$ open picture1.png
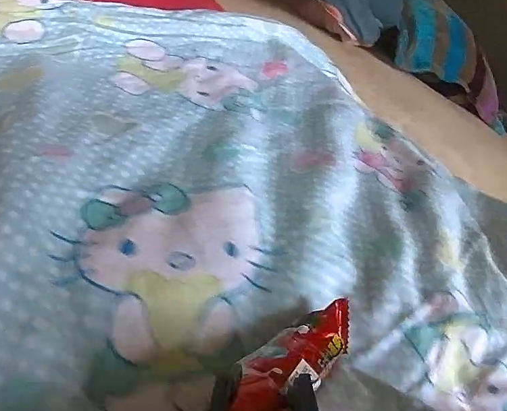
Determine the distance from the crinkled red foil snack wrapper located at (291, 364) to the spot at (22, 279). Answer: 9.0 cm.
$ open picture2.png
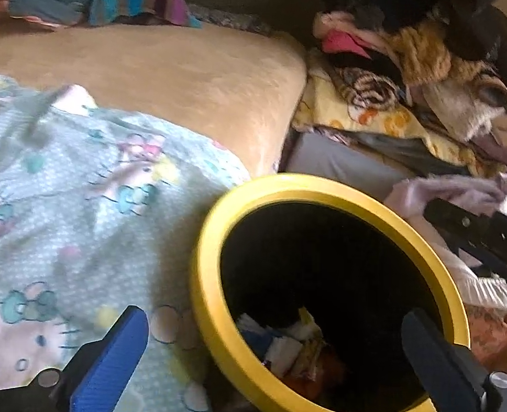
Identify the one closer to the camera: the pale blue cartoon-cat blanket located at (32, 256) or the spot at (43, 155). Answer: The pale blue cartoon-cat blanket located at (32, 256).
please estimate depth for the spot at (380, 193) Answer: 98.8 cm.
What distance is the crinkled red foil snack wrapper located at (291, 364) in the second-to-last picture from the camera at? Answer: 11.8 cm.
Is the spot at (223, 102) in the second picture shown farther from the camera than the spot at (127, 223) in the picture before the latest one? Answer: Yes.
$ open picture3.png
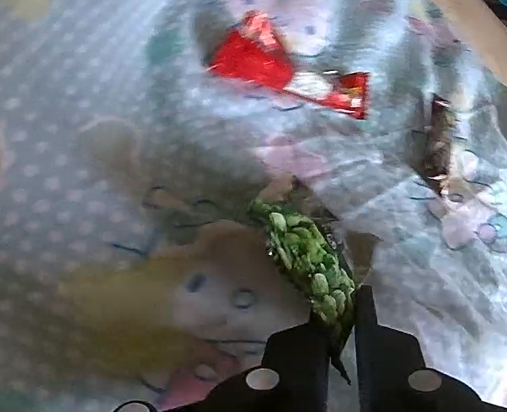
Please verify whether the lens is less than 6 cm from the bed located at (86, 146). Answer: No.
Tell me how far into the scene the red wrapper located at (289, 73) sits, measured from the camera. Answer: 18.4 cm.
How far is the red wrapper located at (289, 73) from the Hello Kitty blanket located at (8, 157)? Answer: 12.8 cm.
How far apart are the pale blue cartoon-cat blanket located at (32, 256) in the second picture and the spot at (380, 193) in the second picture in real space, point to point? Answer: 98.0 cm.
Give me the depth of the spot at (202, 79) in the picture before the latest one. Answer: 60.9 cm.
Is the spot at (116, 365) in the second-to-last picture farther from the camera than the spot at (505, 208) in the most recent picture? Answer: No.
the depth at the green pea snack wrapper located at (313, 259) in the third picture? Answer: 9.8 cm.
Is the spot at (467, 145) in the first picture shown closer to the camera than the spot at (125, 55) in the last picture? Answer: No.
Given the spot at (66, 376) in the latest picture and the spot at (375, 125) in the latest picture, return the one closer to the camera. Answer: The spot at (66, 376) in the latest picture.
